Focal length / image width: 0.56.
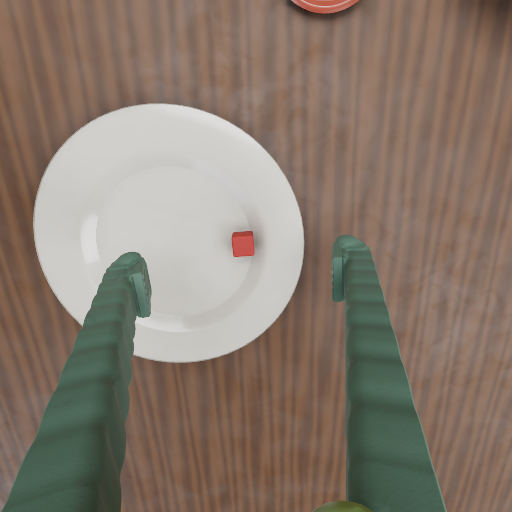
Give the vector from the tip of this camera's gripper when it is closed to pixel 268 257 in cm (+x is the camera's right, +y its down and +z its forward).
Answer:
(2.5, -0.7, 6.3)

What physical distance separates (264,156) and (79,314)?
0.248 metres

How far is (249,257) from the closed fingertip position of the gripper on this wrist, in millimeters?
73

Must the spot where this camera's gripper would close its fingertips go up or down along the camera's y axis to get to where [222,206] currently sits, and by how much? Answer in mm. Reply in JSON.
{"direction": "up", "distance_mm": 58}

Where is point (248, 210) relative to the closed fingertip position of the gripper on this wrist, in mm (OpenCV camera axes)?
(5, -53, 54)

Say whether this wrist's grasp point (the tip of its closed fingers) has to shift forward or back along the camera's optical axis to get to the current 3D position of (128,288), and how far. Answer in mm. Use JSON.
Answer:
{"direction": "back", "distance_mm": 54}

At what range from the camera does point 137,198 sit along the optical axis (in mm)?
285

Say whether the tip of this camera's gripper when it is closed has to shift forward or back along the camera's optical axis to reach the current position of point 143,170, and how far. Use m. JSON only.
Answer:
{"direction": "forward", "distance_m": 0.044}

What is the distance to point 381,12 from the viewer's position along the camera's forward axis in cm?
24.9

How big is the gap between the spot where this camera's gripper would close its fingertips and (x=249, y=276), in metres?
0.078

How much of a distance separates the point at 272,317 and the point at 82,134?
24.7 centimetres

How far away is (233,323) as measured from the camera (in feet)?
1.042

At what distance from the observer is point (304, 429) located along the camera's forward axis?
0.386m

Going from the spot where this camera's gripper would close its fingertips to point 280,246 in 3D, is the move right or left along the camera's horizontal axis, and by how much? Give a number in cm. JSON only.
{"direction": "right", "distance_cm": 3.6}

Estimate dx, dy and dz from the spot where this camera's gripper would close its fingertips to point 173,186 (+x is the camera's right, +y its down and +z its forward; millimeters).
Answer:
(-67, -76, 50)

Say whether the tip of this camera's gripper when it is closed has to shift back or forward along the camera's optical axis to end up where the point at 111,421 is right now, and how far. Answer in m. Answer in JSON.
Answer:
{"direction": "back", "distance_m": 0.145}

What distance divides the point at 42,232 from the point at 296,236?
243 mm

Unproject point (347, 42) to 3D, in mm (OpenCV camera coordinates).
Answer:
(79, -185, 255)

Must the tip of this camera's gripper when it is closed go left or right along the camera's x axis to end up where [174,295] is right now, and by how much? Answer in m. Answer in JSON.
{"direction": "left", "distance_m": 0.076}

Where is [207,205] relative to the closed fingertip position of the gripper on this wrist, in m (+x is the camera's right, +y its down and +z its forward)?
(-0.036, -0.059, 0.056)
